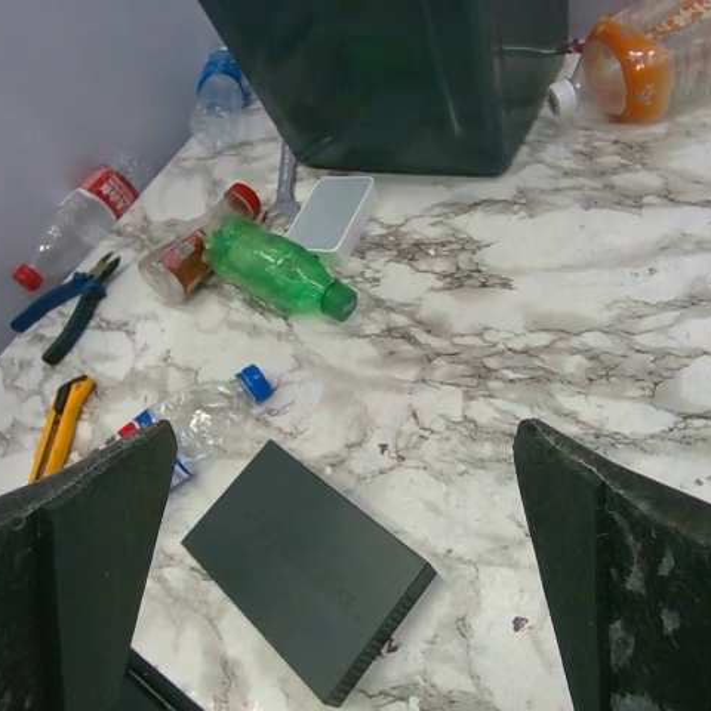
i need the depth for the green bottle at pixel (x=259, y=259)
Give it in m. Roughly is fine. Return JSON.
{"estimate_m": 0.52}

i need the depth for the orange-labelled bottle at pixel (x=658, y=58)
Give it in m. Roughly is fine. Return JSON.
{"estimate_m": 0.48}

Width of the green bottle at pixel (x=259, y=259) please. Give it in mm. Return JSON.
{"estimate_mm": 56}

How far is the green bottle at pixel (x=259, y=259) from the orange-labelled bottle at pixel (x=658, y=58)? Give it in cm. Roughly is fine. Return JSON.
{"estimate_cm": 38}

